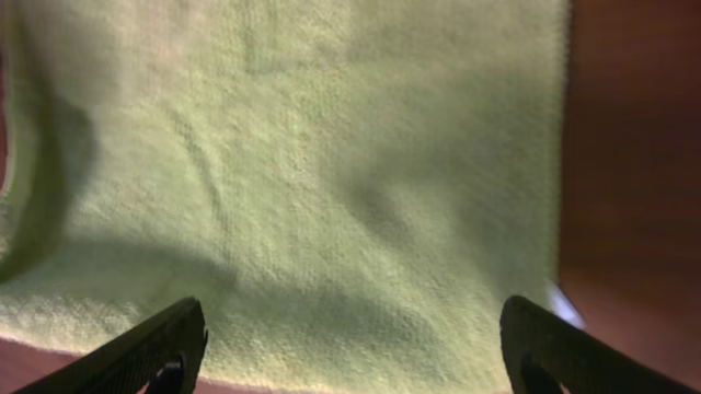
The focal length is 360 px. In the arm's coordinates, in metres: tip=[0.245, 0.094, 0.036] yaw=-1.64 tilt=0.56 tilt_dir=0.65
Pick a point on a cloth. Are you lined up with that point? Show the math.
Cloth: at (292, 169)
Where the gripper would land: (392, 285)
Offset right in the image ≈ -0.042 m
Offset up in the image ≈ 0.045 m
Image right, in the arm's axes = (cos(yaw), sin(yaw)) = (cos(-1.64), sin(-1.64)) = (-0.069, -0.998)
Image up, in the arm's axes = (-sin(yaw), cos(yaw)) = (0.998, -0.069)
Move = offset right × image right + offset up × image up = -0.042 × (-0.069, -0.998) + 0.045 × (0.998, -0.069) = (0.048, 0.039) m
New position = tip + move = (0.245, 0.094) + (0.048, 0.039) = (0.293, 0.133) m
Length of the move = √(0.048² + 0.039²) = 0.062 m
Lined up (within 0.02 m)? 0.062 ≥ 0.02, so no
